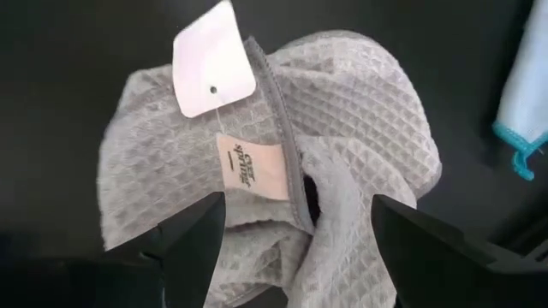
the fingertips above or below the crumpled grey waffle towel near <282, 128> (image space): below
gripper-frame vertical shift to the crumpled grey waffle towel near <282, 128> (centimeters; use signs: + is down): -2.5
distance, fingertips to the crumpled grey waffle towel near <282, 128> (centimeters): 3.2
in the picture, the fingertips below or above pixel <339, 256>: above
